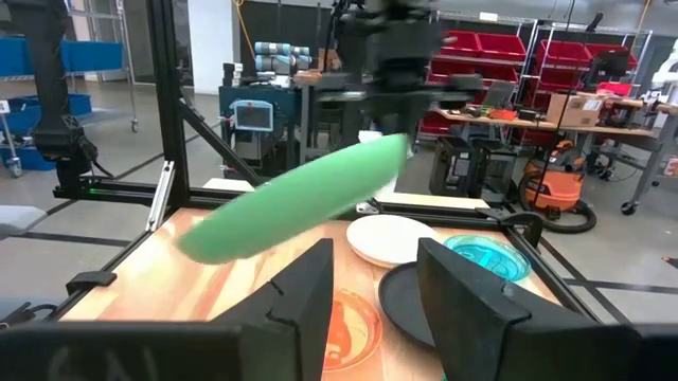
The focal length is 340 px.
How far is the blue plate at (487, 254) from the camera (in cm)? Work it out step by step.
Real size: about 14.7 cm
Opposite edges: (457, 234), (528, 273)
Size in the image = sqrt((528 - 457)^2 + (273 - 234)^2) = 81 px
Distance = focal length * real size / size in the image = 340 * 14.7 / 81 = 61.7 cm
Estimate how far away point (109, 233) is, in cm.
218.0
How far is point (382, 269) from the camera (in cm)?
60.0
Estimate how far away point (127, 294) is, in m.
0.490
